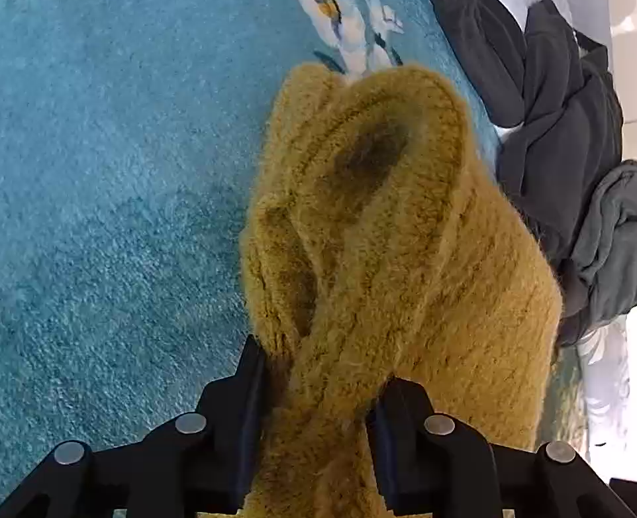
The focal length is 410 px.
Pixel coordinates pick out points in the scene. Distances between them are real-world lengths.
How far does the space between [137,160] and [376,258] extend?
2.97 inches

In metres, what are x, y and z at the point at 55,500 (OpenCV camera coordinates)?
(-0.046, 0.044, 0.052)

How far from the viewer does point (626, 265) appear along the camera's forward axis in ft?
1.030

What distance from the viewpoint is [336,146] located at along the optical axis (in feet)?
0.375

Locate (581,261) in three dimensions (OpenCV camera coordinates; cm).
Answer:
(24.3, 0.5, 32.0)

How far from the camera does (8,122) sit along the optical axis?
0.082 meters

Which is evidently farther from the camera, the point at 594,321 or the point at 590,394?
the point at 590,394

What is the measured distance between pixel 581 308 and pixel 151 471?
0.401 meters

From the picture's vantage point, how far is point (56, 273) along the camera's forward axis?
3.63 inches

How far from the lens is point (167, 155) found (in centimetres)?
11.8

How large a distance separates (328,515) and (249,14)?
0.584ft

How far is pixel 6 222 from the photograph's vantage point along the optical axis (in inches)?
3.26

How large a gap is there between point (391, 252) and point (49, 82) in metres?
0.106

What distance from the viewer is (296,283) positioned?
112 mm

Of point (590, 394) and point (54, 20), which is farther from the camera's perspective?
point (590, 394)

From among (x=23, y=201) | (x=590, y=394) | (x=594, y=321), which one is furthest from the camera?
(x=590, y=394)

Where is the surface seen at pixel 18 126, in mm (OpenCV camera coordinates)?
(-82, -35, 85)

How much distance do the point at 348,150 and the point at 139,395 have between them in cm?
9.4

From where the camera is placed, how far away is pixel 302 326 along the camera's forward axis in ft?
0.352

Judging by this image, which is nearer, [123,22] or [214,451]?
[214,451]

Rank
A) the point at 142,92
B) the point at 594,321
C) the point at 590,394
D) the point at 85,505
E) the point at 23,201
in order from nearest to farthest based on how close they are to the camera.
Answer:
the point at 85,505 → the point at 23,201 → the point at 142,92 → the point at 594,321 → the point at 590,394

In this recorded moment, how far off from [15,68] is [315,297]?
0.109 m

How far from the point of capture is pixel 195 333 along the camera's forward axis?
12.2 centimetres
